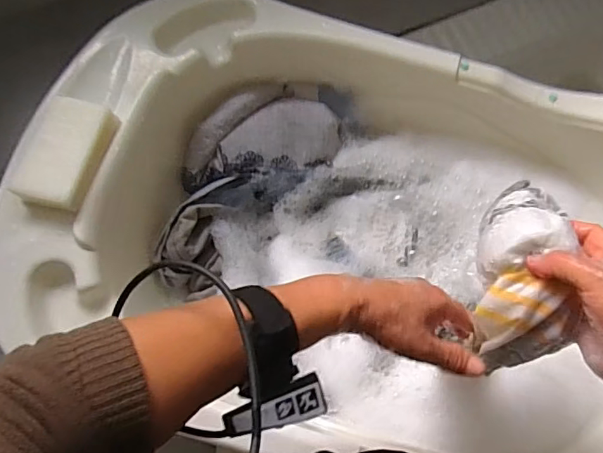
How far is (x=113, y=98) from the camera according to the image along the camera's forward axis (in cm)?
59.9

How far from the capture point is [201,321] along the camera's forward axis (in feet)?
1.059

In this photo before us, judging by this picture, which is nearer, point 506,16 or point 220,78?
point 220,78

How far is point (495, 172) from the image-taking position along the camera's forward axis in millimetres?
687

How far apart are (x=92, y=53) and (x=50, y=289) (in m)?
0.280

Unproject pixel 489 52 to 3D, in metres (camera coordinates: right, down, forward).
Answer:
(0.352, -0.323, 0.894)

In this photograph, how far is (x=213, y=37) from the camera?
655 mm

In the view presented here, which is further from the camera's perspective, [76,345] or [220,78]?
[220,78]

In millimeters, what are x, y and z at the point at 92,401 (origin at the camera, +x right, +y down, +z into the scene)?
(-104, 88, 265)

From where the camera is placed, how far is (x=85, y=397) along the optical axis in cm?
26.6

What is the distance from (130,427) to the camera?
0.904 ft

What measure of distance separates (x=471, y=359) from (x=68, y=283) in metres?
0.423

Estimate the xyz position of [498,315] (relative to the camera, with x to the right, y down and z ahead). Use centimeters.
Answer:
(16.2, 7.3, 40.0)

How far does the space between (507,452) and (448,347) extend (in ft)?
0.857

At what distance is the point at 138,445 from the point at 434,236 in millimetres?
500

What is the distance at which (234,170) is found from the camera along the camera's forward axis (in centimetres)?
68.2

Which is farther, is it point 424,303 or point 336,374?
point 336,374

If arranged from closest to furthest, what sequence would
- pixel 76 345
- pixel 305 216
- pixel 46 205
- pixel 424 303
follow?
pixel 76 345
pixel 424 303
pixel 46 205
pixel 305 216

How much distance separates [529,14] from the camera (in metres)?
0.897

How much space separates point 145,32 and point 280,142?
0.213m

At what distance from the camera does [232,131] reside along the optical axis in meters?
0.679

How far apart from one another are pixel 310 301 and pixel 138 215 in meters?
0.339

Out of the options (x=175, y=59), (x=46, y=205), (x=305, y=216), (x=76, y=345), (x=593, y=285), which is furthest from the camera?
(x=305, y=216)
